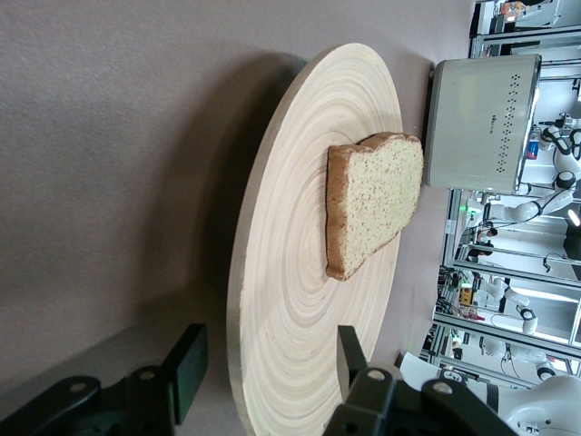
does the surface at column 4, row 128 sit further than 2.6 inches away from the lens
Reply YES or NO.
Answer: YES
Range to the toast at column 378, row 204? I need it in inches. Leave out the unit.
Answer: 12.7
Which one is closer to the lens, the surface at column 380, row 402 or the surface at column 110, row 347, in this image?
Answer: surface at column 380, row 402
